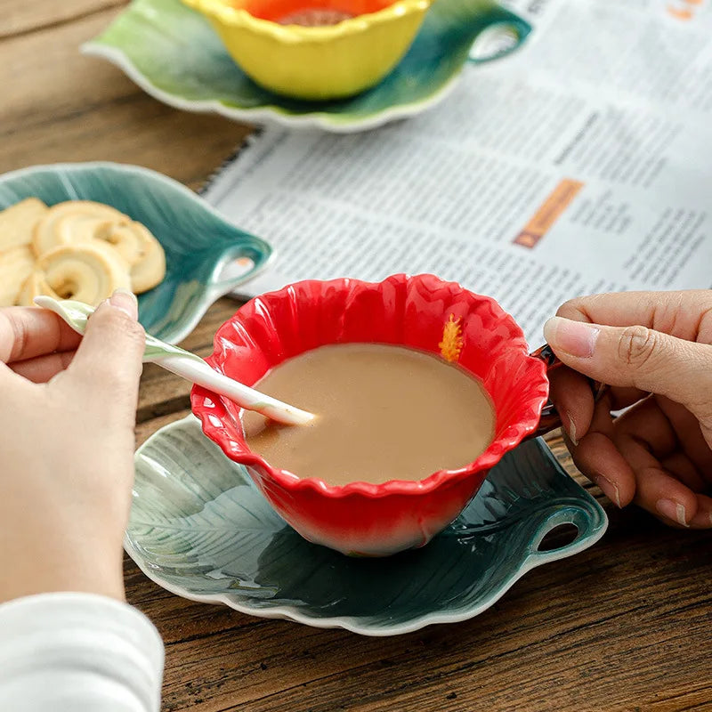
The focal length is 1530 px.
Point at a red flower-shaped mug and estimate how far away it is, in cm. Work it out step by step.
Pixel: (393, 326)
Edge pixels: (193, 411), (548, 384)
Size in the image = √((548 − 193)² + (411 − 384)²) = 356 px
Actual size ≈ 11.5 cm
Distance from the camera = focal length × actual size / size in the image = 1530 × 11.5 / 356 = 49.4 cm
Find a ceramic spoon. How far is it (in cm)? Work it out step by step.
Pixel: (187, 366)
Edge pixels: (37, 296), (307, 422)
Size in the image = √((307 − 37)² + (422 − 296)²) = 298 px
Actual size ≈ 9.3 cm
Distance from the camera = focal length × actual size / size in the image = 1530 × 9.3 / 298 = 47.7 cm
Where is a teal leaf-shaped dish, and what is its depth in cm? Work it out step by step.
Pixel: (324, 583)
Edge pixels: (128, 533), (591, 544)
Size in the image = √((591 − 128)² + (544 − 533)²) = 463 px
Actual size ≈ 15.0 cm
Distance from the camera = focal length × actual size / size in the image = 1530 × 15.0 / 463 = 49.6 cm
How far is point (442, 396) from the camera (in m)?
0.503
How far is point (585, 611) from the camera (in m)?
0.486
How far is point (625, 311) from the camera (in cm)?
51.7
